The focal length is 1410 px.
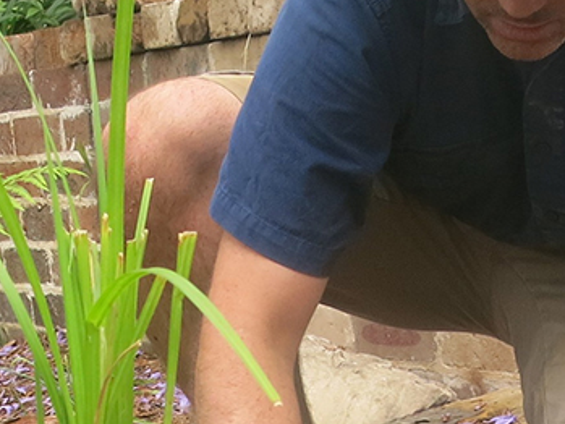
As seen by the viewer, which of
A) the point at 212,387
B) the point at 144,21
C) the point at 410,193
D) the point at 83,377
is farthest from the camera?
the point at 144,21

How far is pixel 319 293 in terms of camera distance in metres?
1.83

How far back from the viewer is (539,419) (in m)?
2.08

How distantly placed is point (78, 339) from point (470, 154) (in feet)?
3.37

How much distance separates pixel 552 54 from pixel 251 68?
1694 mm

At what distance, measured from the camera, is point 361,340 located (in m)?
3.62

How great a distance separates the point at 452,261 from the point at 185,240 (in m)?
1.30

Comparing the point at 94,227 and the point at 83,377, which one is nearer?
the point at 83,377

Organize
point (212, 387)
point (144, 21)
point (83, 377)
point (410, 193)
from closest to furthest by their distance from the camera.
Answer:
1. point (83, 377)
2. point (212, 387)
3. point (410, 193)
4. point (144, 21)

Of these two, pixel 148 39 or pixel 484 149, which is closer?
pixel 484 149

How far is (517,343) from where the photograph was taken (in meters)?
2.18

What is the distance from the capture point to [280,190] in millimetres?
1779

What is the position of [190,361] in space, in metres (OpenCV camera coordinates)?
(-0.14, 0.23, 2.17)

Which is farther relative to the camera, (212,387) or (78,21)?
(78,21)

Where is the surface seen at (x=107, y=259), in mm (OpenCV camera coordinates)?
(-134, 36, 1071)

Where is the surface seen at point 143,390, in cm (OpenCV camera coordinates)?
(-35, 45, 350)

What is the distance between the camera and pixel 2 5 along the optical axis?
5051 mm

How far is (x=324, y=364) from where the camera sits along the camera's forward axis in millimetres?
3614

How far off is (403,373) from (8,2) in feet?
8.33

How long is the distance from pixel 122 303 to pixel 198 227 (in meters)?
1.00

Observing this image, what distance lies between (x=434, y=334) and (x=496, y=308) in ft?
3.67

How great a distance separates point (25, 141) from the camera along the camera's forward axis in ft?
13.9

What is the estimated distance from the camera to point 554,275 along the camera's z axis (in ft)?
7.02
